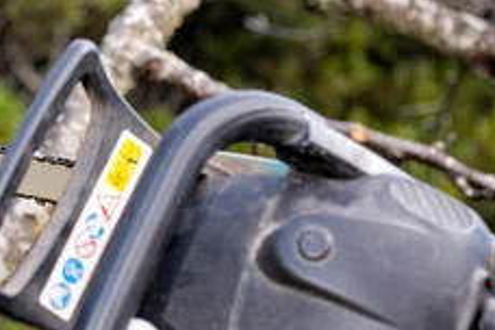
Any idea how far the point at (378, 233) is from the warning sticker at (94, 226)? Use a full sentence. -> In the real scene, the point at (378, 233) and the warning sticker at (94, 226) are separated by 154 millimetres, point to point.
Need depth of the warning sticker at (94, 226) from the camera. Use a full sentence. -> In camera coordinates, the warning sticker at (94, 226) has a depth of 1220 millimetres.
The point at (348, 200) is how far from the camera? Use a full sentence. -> The distance between the lens and the point at (348, 200) is 1192 millimetres.
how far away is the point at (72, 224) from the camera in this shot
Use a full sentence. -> The camera is separated from the point at (72, 224) by 1220 millimetres.
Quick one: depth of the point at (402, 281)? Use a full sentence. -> Judging by eye, the point at (402, 281) is 1171 millimetres from the camera.
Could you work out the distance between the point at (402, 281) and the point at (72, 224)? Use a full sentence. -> Measured in 3D, the distance from the point at (402, 281) to the point at (72, 224) is 180 millimetres.
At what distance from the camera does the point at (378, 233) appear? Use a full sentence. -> The point at (378, 233) sits 1177 millimetres from the camera.
